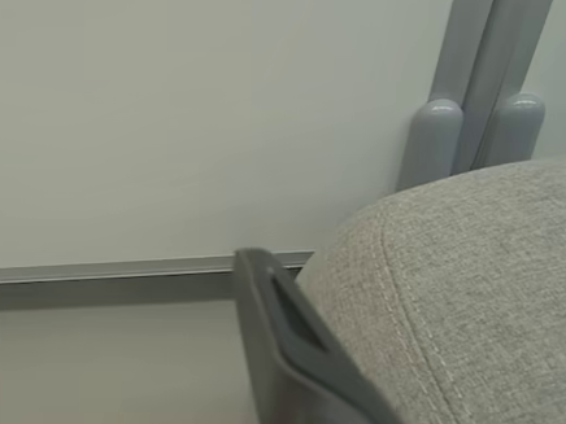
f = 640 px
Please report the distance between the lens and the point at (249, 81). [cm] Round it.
~52 centimeters
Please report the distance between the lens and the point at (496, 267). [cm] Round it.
~25 centimeters
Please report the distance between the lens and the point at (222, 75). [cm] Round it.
~51 centimeters
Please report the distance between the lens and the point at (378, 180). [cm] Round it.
~61 centimeters
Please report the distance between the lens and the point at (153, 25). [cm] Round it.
~47 centimeters
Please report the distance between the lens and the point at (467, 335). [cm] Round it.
~23 centimeters
